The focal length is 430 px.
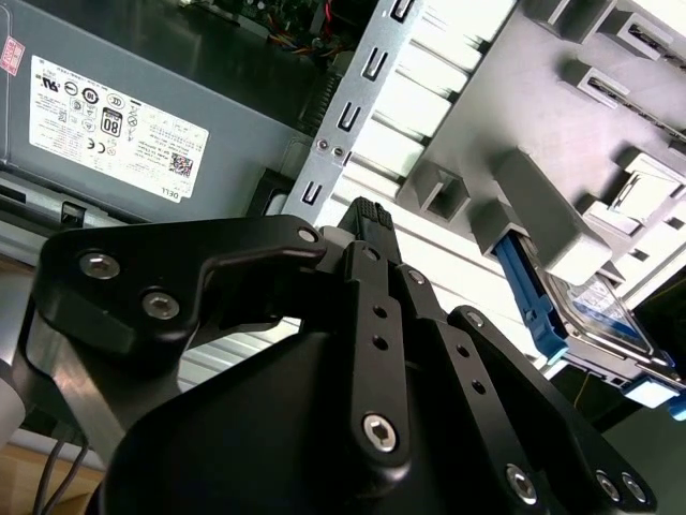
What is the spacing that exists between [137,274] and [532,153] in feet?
1.124

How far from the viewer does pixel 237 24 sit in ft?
0.945

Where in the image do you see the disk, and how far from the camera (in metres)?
[585,312], 0.285 metres

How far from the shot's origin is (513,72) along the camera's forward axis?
1.027ft

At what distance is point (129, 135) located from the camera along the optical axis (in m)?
0.194

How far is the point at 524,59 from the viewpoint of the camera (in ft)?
1.009

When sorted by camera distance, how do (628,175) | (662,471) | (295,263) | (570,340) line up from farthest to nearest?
(662,471) → (628,175) → (570,340) → (295,263)

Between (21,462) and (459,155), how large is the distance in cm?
104.8

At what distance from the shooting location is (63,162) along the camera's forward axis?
203 mm

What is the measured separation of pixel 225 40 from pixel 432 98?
0.161 m

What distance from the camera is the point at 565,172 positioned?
352mm

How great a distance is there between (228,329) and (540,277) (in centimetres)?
25.9

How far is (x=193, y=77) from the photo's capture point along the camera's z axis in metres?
0.183

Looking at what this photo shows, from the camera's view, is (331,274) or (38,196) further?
(38,196)

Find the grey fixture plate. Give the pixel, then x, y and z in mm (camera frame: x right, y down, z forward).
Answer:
(537, 64), at (144, -140, 309)

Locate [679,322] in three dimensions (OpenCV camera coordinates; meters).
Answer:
(1.182, 0.234, 1.468)

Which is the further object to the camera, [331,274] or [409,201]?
[409,201]

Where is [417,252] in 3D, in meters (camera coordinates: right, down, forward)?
(0.073, -0.003, 0.412)

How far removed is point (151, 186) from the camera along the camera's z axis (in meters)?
0.207
